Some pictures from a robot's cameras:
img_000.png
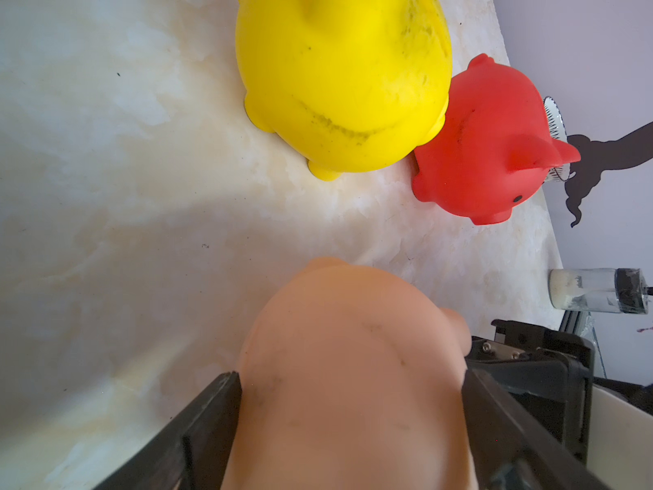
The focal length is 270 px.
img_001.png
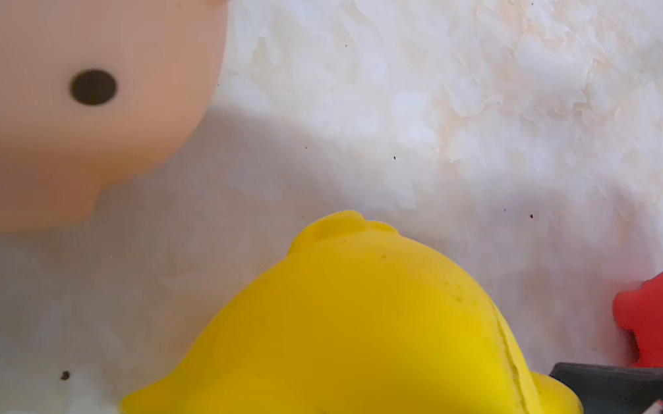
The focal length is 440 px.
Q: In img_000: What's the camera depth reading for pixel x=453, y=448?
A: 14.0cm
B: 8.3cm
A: B
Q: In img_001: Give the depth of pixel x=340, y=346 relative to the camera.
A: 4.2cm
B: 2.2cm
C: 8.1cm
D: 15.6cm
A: C
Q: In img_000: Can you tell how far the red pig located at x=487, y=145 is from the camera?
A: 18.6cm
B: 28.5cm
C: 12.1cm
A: A
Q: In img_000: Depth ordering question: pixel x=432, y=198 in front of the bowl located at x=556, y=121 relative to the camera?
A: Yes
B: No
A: A
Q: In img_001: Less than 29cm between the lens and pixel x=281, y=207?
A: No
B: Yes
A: B
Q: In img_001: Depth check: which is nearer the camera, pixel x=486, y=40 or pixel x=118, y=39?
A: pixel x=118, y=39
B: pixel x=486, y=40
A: A
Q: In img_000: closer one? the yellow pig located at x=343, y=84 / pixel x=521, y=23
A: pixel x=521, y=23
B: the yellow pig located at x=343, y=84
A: B
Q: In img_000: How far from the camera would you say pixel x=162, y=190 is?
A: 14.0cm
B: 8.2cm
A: A
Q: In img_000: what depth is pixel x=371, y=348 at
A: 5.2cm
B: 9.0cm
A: B
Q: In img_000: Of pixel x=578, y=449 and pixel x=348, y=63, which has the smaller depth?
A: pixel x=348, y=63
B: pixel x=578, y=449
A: A
